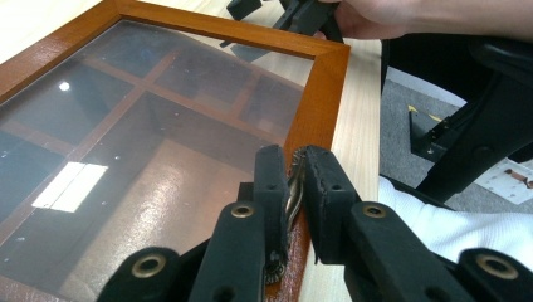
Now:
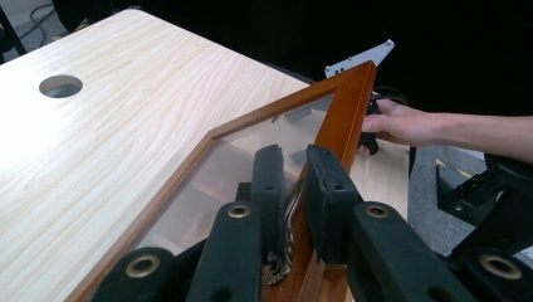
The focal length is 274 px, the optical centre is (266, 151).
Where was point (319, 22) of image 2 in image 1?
out of view
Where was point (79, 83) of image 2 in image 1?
out of view
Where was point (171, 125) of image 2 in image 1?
[66, 13]
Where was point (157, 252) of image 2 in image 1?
on the gripper
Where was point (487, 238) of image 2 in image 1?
[466, 150]
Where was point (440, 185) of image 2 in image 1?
[413, 130]
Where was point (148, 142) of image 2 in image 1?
[28, 31]
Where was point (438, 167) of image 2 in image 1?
[410, 113]
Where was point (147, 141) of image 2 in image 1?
[26, 29]
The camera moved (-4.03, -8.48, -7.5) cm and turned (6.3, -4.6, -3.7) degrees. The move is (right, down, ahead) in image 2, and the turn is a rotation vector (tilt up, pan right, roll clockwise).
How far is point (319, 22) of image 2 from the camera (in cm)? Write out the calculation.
Match in image 1: out of view, so can't triangulate
Estimated depth ≈ 63.5 cm
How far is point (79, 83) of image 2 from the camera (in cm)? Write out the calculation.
Match in image 1: out of view, so can't triangulate
Estimated depth ≈ 39.2 cm
